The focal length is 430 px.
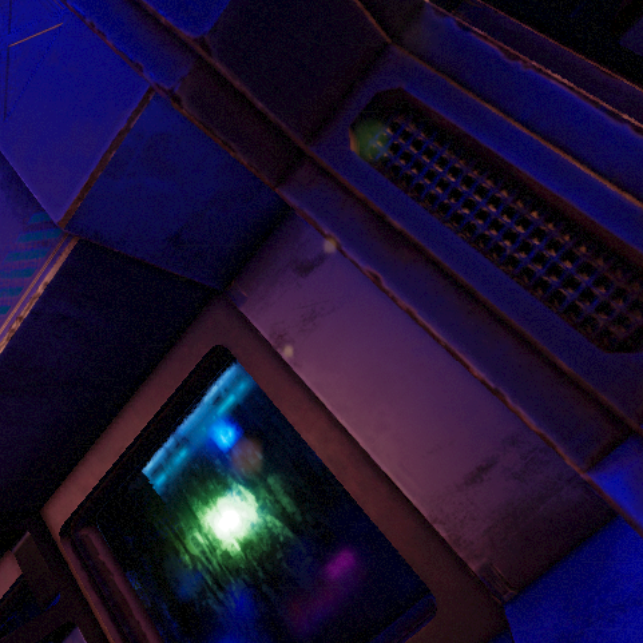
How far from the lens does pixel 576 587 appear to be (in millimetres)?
1006

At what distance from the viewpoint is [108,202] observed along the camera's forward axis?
1.04 meters

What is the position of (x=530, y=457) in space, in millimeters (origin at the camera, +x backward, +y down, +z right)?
(-1127, 345, 530)

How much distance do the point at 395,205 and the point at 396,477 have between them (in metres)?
0.85

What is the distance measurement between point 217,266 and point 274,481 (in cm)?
89

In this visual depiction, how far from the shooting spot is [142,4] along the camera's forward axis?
71cm

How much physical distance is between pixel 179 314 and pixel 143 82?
86 cm

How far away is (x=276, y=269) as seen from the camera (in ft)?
4.63

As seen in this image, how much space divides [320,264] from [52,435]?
1.25 m

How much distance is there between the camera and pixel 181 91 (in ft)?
2.27

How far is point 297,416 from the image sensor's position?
1.49 metres

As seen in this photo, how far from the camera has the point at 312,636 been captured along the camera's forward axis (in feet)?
5.35

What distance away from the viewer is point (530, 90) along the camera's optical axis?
64cm

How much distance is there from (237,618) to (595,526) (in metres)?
1.39

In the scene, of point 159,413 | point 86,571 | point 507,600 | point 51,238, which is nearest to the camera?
point 507,600

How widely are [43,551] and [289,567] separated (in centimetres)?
108

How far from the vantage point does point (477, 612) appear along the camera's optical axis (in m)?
1.27

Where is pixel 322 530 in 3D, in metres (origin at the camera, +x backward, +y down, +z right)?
(-1.63, 0.78, 0.00)

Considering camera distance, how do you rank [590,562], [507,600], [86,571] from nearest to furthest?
[590,562] < [507,600] < [86,571]

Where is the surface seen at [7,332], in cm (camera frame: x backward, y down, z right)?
(-126, 3, -95)

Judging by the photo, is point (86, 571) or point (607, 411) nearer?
point (607, 411)

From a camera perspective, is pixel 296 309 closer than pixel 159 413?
Yes
